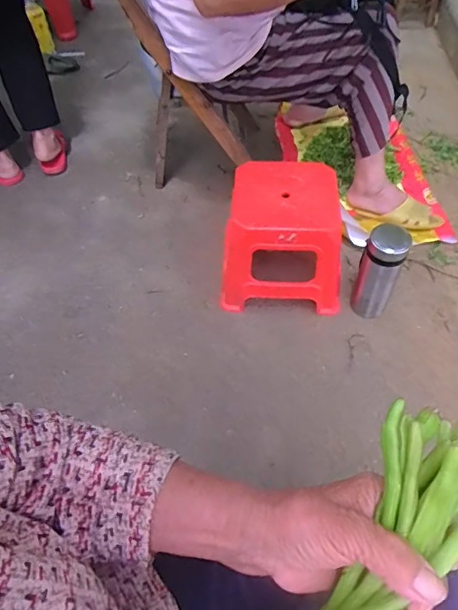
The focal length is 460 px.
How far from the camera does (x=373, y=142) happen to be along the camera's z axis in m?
1.174

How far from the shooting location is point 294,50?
1020 millimetres

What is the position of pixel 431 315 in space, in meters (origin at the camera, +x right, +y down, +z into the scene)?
(0.478, 0.024, 1.089)

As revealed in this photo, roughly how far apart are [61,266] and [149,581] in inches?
37.75

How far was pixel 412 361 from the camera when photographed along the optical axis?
1.004 meters

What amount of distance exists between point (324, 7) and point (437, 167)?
0.630 m

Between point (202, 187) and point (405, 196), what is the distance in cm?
57.1

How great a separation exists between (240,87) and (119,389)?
2.404 feet

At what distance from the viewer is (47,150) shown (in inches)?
55.74

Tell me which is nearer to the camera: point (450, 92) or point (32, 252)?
point (32, 252)

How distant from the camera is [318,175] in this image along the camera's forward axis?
40.86 inches

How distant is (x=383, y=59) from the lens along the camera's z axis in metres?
1.070

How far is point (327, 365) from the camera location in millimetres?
1006

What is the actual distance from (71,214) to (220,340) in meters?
0.626

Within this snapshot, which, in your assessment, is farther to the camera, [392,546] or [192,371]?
[192,371]

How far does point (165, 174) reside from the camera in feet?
4.638

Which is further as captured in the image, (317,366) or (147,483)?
(317,366)

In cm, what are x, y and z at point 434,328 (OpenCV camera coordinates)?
(47.7, 5.4, 107.0)

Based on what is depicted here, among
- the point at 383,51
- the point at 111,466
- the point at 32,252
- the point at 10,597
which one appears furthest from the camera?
the point at 32,252

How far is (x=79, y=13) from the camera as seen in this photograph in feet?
7.811

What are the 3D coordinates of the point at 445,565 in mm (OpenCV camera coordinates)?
(126, 151, 268)

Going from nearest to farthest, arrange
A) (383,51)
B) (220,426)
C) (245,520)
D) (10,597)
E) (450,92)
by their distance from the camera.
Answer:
(10,597)
(245,520)
(220,426)
(383,51)
(450,92)

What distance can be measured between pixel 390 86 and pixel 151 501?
112.6 cm
